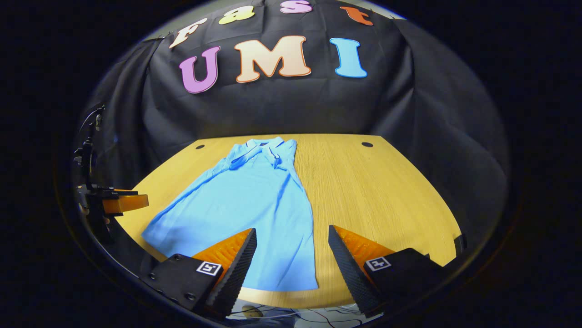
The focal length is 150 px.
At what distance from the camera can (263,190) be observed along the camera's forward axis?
36.8 cm

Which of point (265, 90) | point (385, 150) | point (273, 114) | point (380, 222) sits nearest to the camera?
point (380, 222)

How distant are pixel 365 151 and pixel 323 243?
1.460ft

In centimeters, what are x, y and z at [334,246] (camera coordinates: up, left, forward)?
(-8.7, -4.2, 11.8)

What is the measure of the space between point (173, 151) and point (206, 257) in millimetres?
1022

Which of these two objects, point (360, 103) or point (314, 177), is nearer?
point (314, 177)

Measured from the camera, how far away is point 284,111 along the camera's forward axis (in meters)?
0.67

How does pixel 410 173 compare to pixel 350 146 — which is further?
pixel 350 146

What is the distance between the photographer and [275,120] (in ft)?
2.29

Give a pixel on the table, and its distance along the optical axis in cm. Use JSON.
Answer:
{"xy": [377, 196], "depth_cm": 31.4}

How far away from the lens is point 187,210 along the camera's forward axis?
0.30 metres

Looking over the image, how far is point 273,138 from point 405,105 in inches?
31.59

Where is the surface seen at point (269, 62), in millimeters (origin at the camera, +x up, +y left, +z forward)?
(563, 103, 506)

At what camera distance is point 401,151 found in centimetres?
75.4

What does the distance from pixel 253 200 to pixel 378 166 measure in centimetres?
40.4

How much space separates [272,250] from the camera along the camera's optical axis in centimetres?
22.1

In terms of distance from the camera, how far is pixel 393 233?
0.21m

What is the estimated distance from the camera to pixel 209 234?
24.3 centimetres
